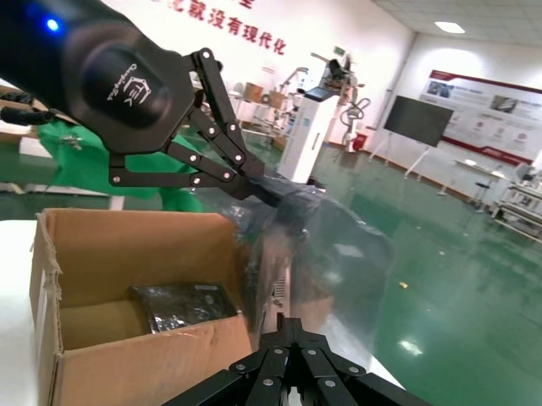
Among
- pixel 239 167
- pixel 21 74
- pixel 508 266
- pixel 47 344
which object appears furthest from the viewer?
pixel 508 266

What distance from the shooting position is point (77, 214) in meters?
0.44

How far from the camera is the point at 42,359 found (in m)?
0.33

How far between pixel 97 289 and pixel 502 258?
4749 mm

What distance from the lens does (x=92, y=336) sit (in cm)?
46.6

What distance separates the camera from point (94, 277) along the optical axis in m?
0.50

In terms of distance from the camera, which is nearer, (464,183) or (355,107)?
(355,107)

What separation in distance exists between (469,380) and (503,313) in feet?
3.89

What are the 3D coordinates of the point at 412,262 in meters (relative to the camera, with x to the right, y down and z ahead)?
(1.289, 0.532, 3.064)

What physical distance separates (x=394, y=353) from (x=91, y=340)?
1778 mm

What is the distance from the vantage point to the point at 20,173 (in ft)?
8.06

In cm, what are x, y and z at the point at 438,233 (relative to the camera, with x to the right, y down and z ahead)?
(207.9, 34.9, 415.0)

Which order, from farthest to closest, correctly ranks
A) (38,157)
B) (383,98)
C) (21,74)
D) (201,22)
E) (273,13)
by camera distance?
(383,98), (273,13), (201,22), (38,157), (21,74)

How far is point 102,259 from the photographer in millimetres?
489

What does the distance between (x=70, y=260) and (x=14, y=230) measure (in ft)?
0.83

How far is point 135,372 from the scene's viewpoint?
0.966 ft

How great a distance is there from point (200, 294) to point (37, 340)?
0.24m

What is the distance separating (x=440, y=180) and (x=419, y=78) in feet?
7.56

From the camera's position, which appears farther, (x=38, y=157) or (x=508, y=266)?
(x=508, y=266)

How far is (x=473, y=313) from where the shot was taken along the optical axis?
2540mm

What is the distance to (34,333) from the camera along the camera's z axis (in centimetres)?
44.4

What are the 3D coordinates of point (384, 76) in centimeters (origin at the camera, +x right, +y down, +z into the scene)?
(256.5, -295.0, 755.4)

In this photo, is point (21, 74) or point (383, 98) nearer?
point (21, 74)
